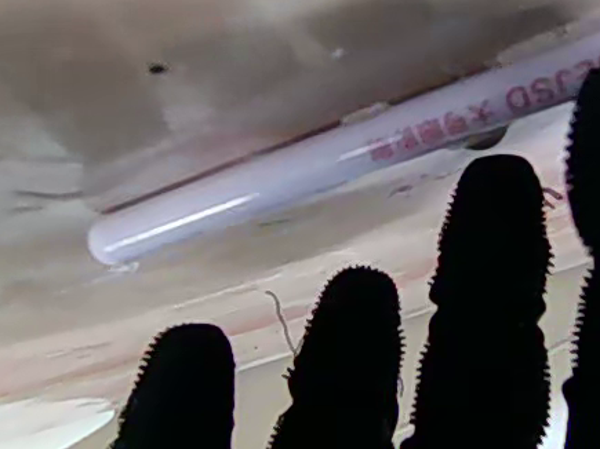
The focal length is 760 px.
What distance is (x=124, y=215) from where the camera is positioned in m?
0.132

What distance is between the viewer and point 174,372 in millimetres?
144

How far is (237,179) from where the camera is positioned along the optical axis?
122mm

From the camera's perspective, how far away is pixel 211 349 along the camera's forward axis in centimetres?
15.0
